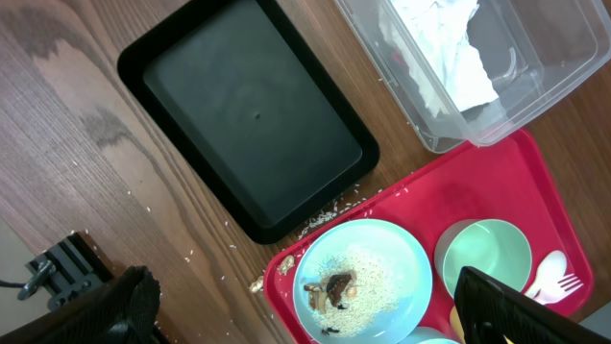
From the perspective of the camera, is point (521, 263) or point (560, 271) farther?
point (560, 271)

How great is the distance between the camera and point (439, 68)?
38.5cm

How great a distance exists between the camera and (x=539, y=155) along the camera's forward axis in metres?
0.42

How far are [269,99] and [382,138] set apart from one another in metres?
0.16

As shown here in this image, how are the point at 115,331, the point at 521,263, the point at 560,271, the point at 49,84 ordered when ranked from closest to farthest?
1. the point at 115,331
2. the point at 49,84
3. the point at 521,263
4. the point at 560,271

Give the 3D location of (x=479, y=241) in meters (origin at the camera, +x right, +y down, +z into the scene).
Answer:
(0.244, 0.097, 0.431)

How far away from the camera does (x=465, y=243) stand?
43.1 centimetres

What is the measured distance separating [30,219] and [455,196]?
21.73 inches

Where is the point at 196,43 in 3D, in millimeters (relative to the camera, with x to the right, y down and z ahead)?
(-134, -158, 383)

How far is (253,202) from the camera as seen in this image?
1.336 ft

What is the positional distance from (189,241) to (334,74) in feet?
0.94

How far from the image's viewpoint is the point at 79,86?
0.38m

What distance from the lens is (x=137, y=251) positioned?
1.315 feet

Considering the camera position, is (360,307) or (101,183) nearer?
(101,183)

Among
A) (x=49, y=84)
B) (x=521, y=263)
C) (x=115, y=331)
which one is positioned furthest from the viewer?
(x=521, y=263)

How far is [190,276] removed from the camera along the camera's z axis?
409 millimetres

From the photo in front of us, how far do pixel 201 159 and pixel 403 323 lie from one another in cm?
35.3

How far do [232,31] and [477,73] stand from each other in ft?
1.04

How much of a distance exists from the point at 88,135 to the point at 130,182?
0.243ft

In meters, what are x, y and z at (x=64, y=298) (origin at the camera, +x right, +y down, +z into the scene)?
(-0.300, 0.158, 0.387)

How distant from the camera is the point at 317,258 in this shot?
0.41m

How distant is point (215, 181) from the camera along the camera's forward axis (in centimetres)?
40.1
